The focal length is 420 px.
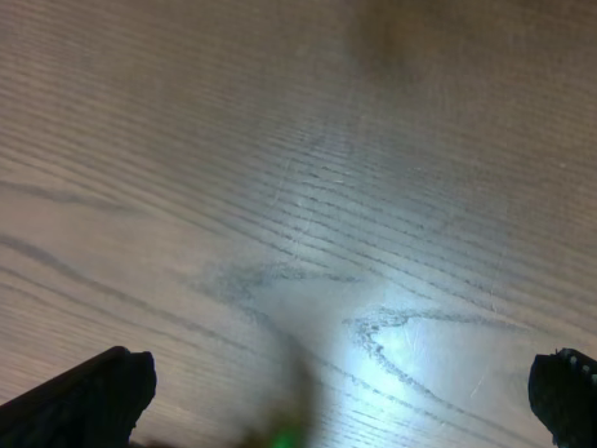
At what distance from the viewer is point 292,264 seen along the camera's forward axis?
0.264 m

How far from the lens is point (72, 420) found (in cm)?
8.0

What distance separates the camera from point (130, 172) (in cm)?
27.2

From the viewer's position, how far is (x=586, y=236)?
0.214m

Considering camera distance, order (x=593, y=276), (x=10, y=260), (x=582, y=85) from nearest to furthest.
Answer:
(x=582, y=85) < (x=593, y=276) < (x=10, y=260)

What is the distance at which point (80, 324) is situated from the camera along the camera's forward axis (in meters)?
0.323

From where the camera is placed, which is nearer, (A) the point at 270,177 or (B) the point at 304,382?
(A) the point at 270,177

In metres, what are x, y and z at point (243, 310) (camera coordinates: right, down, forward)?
(-0.036, 0.058, 0.285)

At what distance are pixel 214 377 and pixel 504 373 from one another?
0.654 ft

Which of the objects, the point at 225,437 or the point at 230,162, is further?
the point at 225,437

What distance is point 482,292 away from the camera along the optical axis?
0.239 m

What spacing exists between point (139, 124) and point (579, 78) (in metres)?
0.242

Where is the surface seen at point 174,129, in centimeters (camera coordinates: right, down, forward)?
(-7.2, -5.5, 25.6)

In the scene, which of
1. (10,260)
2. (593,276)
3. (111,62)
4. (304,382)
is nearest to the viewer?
(593,276)

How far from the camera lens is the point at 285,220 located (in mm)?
256

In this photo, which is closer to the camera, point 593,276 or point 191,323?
point 593,276

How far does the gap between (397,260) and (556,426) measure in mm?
159

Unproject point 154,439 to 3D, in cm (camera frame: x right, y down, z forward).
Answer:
(-11.4, 17.1, 34.4)

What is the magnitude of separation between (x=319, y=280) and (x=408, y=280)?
55mm

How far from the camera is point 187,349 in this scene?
30.7 cm

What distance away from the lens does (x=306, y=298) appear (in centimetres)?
27.0

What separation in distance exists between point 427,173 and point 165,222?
0.166 metres

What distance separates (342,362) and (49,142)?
234mm
